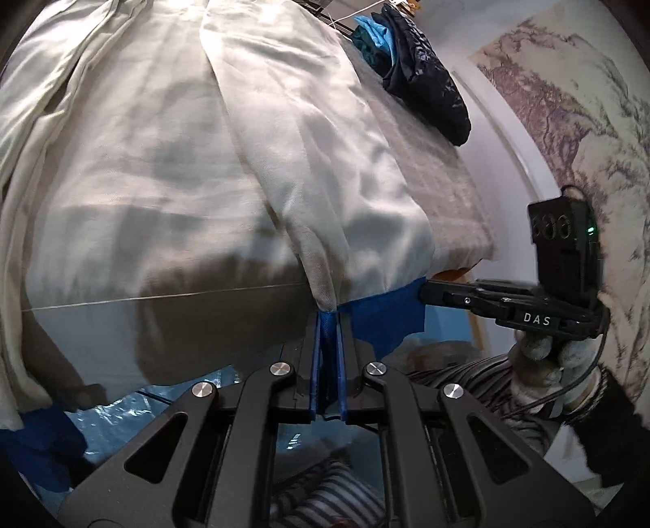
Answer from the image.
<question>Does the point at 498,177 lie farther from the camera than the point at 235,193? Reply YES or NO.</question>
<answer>YES</answer>
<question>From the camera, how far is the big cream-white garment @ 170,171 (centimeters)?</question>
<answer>about 10.7 centimetres</answer>
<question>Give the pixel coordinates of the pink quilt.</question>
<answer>pink quilt not visible</answer>
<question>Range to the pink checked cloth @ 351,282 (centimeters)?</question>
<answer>can't see any pink checked cloth</answer>
